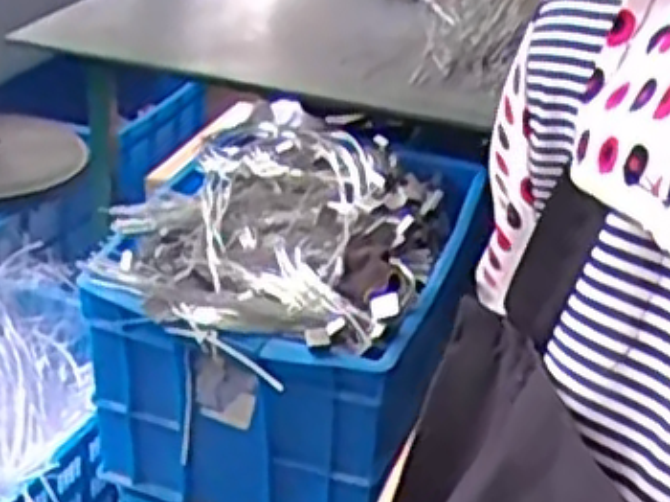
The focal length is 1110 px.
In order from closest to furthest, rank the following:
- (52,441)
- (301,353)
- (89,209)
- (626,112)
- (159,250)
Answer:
(626,112)
(301,353)
(159,250)
(52,441)
(89,209)

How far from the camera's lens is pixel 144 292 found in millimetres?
1286

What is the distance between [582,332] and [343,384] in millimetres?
989

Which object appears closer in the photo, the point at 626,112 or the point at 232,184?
the point at 626,112

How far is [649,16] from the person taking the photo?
26.4 centimetres

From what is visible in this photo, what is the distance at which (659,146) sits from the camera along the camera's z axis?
23.4 centimetres

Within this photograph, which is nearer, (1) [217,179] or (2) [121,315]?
(2) [121,315]

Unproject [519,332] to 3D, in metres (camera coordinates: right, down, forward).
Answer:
(0.049, 0.021, 0.291)

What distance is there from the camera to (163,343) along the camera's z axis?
1280mm

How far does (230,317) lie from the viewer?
1260mm

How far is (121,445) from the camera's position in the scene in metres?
1.463

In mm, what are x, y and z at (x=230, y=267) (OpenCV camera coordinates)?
(-127, 20, 1343)

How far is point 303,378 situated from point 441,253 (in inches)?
11.24

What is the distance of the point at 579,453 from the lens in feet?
0.805

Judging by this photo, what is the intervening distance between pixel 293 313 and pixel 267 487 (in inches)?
10.27

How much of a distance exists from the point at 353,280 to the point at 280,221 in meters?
0.163

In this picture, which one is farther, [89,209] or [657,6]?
[89,209]

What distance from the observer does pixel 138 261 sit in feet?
4.373

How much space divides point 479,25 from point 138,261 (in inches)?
28.60

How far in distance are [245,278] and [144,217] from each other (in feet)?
0.552

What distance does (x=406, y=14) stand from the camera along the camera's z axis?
184.1 centimetres

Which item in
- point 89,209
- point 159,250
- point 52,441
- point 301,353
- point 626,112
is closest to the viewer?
point 626,112

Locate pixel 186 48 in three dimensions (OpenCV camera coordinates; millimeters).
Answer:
(-253, -344, 1903)
